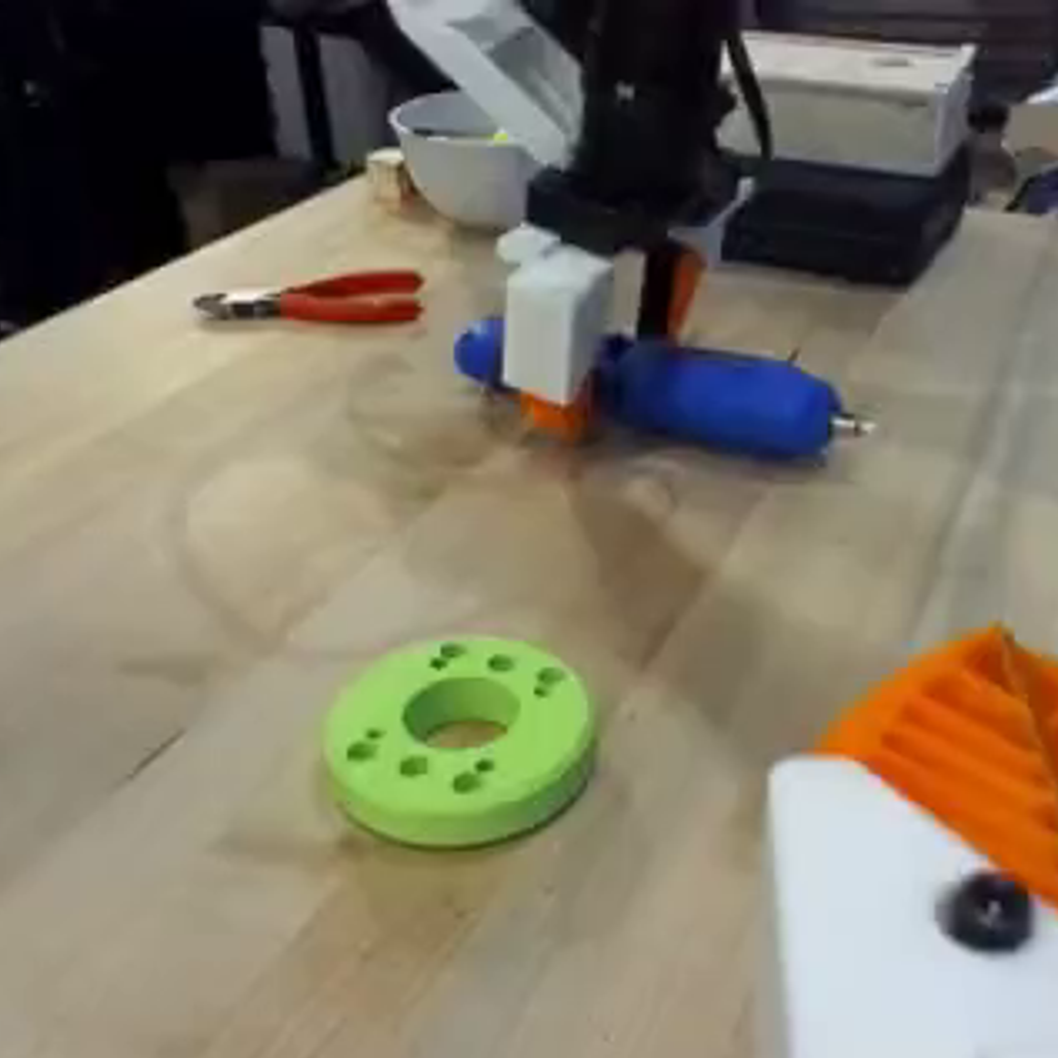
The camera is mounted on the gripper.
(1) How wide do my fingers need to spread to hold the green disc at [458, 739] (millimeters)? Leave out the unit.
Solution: 85
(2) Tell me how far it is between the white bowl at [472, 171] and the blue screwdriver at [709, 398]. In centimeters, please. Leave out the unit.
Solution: 33.1
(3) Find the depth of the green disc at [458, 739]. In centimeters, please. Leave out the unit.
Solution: 41.6
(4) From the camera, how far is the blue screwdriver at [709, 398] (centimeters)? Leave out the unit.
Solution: 57.5
